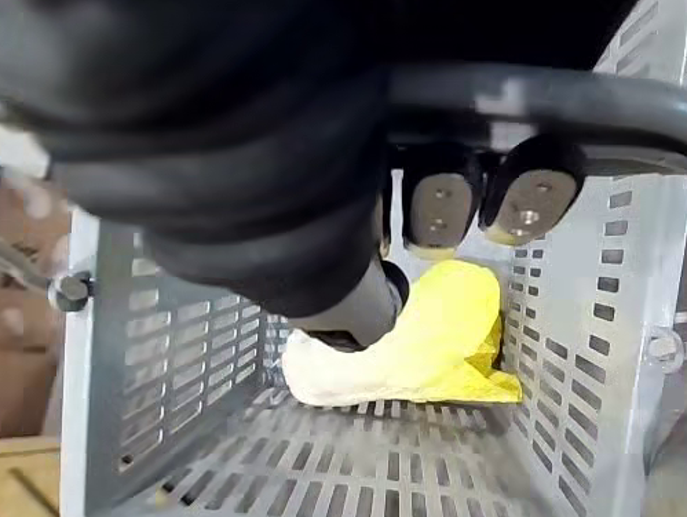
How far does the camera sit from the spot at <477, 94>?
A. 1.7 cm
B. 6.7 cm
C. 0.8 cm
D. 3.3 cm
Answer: B. 6.7 cm
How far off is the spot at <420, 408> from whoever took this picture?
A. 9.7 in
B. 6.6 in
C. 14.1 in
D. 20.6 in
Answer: C. 14.1 in
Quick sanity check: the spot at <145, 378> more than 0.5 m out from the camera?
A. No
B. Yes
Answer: A. No
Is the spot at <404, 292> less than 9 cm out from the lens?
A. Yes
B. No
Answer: B. No
